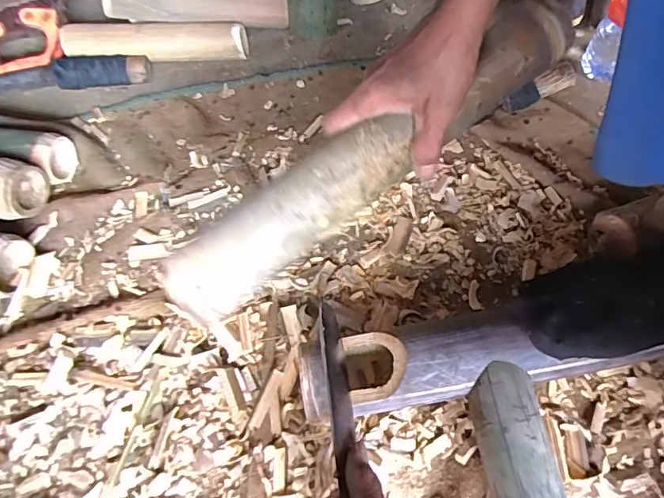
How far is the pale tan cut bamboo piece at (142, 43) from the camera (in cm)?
71.8
